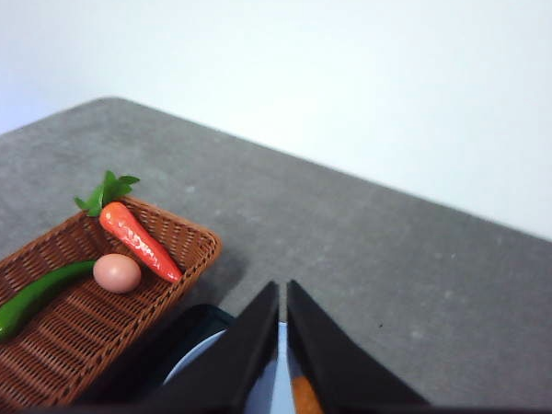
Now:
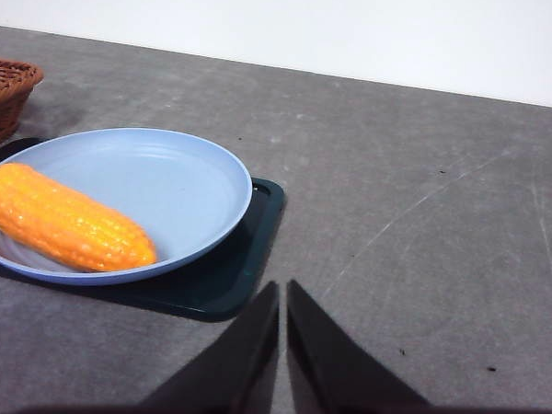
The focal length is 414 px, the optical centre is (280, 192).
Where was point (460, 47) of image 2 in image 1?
out of view
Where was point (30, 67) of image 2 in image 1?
[213, 240]
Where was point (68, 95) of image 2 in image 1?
[238, 234]
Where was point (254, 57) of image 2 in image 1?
[411, 188]
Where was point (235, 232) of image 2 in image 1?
out of view
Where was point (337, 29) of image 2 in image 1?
[508, 181]
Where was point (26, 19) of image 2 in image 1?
[214, 122]
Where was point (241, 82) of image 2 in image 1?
[393, 226]
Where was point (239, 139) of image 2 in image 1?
[380, 326]
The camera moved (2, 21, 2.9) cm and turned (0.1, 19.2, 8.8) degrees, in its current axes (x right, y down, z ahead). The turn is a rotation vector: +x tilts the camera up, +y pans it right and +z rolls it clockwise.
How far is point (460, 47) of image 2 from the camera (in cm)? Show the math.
In image 1: out of view, so can't triangulate
Depth: about 64.6 cm
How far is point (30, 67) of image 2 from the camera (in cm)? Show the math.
In image 1: (213, 240)
Lens distortion: small
Corrected for the turn = (213, 240) rotated by (-0.1, -19.2, -8.8) degrees = (67, 269)
Disparity in y = 269 - 67 = 202 px
Pixels from centre = 269 - 192 = 77 px
Depth = (focal length * move down - pixels from centre * move ahead) / disparity = (414 * 21 - 77 * 2.9) / 202 = (8694 - 223.3) / 202 = 8470.7 / 202 = 41.9 cm
